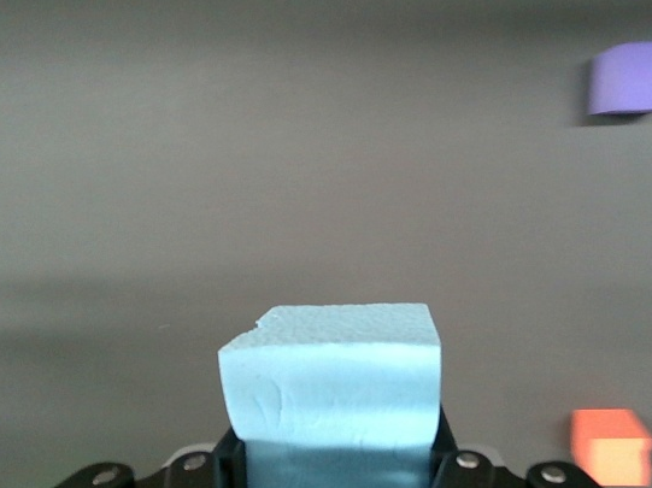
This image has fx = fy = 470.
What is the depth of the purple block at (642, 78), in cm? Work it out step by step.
True size: about 6.2 cm
Endpoints: (641, 42), (644, 112)
Size in the image = sqrt((644 - 641)^2 + (112 - 42)^2) = 70 px
Distance = focal length * true size / size in the image = 470 * 6.2 / 70 = 41.6 cm
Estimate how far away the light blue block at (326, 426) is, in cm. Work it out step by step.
True size: about 5.4 cm
Endpoints: (235, 429), (437, 424)
Size in the image = sqrt((437 - 235)^2 + (429 - 424)^2) = 202 px
Distance = focal length * true size / size in the image = 470 * 5.4 / 202 = 12.6 cm
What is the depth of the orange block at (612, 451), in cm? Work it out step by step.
True size: about 8.5 cm
Endpoints: (612, 409), (612, 484)
Size in the image = 484 - 409 = 75 px
Distance = focal length * true size / size in the image = 470 * 8.5 / 75 = 53.3 cm
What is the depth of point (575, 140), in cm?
50.3
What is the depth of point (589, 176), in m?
0.510
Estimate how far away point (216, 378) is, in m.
0.618
